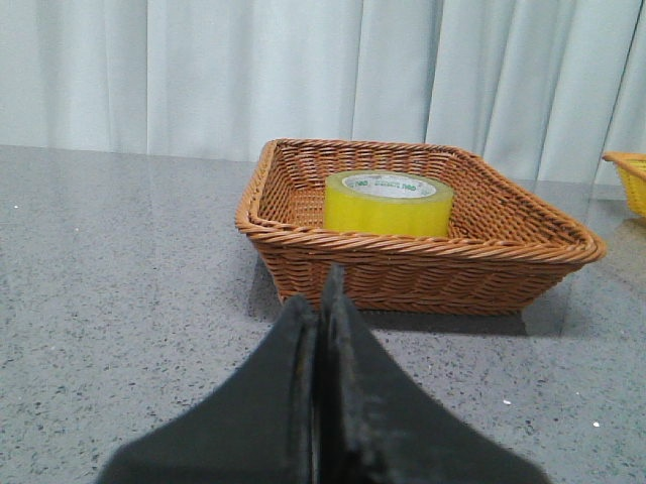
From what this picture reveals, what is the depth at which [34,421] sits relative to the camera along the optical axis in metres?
0.230

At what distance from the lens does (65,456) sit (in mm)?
212

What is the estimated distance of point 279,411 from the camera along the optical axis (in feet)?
0.225

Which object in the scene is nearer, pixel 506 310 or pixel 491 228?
pixel 506 310

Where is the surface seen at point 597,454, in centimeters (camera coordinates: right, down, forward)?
(12.9, 11.1, 23.4)

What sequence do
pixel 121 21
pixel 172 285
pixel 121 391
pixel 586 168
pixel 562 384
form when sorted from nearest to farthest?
1. pixel 121 391
2. pixel 562 384
3. pixel 172 285
4. pixel 121 21
5. pixel 586 168

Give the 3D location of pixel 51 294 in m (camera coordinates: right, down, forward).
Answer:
(-0.186, 0.052, 0.342)

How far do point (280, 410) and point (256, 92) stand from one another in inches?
28.47

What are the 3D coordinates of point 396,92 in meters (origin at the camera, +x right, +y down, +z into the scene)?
(0.110, -0.193, 0.752)

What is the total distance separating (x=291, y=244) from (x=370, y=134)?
51.0cm

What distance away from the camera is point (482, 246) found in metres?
0.298

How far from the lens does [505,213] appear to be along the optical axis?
1.443 ft

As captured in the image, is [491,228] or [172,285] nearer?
[172,285]

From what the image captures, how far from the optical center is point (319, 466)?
89mm

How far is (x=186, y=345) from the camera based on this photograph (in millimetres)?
296

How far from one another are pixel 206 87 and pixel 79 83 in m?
0.185

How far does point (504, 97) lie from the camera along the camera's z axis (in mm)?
761

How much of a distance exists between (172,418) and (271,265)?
0.111m

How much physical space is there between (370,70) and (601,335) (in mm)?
512

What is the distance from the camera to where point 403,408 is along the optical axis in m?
0.071

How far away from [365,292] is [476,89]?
529mm

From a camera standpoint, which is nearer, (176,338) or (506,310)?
(176,338)

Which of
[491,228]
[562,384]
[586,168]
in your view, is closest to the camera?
[562,384]
